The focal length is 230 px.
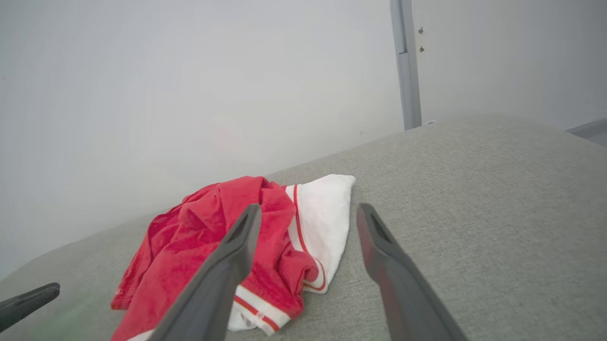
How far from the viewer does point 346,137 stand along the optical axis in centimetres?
55.7

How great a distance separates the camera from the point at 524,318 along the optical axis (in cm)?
13.5

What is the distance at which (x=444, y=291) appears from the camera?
0.163 m

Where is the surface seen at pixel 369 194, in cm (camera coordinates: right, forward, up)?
(7.7, 26.8, -2.9)

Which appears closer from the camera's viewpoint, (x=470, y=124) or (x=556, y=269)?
(x=556, y=269)

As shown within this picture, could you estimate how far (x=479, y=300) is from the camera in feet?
0.498

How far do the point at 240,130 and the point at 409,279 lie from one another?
510mm

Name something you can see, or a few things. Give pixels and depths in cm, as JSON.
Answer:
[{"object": "grey upright post", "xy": [405, 66], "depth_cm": 53.5}, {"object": "pale plain wall", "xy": [189, 71], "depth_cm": 46.7}]

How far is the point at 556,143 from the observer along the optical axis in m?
0.250

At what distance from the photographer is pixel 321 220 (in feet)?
0.716

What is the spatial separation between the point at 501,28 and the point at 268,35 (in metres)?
0.535

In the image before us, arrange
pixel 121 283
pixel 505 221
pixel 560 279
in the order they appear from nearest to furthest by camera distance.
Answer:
pixel 560 279 < pixel 505 221 < pixel 121 283

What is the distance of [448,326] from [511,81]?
0.769 metres

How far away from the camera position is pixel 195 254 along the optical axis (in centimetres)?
20.9

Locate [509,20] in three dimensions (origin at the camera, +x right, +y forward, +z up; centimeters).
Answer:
(47.6, 51.2, 34.4)

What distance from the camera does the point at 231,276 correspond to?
0.074 meters

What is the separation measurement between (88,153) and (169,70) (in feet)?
0.935
